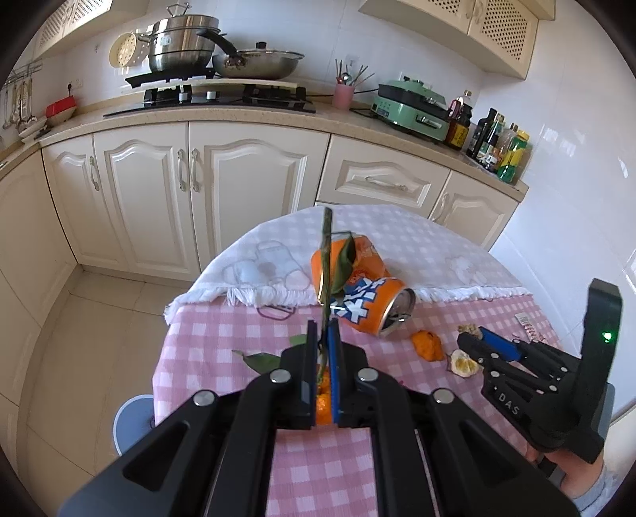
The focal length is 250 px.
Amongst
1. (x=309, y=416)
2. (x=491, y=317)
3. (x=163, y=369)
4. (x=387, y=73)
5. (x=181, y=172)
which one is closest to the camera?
(x=309, y=416)

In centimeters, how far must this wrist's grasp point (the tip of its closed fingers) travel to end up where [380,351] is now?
10.9

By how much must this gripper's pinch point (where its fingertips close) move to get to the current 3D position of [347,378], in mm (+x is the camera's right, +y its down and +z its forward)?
(10, 4, -53)

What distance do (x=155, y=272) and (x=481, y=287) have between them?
1.161 m

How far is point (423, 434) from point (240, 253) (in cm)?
24.9

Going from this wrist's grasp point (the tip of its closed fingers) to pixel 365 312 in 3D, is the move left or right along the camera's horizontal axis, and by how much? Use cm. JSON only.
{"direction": "right", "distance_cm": 3.7}

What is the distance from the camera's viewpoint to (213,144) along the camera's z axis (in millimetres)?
588

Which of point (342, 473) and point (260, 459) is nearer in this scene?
point (260, 459)

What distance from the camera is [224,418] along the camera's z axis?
0.200 ft

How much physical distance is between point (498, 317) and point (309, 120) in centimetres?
61.3

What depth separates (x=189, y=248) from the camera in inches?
33.36

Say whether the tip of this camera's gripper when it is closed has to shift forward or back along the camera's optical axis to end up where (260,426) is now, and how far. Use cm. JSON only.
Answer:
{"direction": "back", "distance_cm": 7.8}

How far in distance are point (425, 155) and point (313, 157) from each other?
0.339m

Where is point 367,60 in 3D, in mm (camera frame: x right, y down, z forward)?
(221, -961, 827)

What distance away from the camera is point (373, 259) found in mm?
259

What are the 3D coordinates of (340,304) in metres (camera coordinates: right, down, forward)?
(0.017, 0.033, 0.204)

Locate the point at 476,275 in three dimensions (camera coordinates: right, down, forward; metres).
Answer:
(0.251, 0.015, 0.335)

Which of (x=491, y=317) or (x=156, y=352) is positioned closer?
(x=491, y=317)

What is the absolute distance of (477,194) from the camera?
0.740 m

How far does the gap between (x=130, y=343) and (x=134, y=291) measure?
0.956ft

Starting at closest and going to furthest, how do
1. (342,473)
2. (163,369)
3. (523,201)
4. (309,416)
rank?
1. (309,416)
2. (342,473)
3. (163,369)
4. (523,201)

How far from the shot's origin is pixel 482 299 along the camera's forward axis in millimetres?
299

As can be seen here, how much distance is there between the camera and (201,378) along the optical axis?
0.520 ft

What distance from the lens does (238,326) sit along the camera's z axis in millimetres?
201

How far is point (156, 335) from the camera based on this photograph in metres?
0.827

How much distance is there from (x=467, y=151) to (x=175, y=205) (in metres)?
1.212

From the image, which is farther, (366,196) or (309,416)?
(366,196)
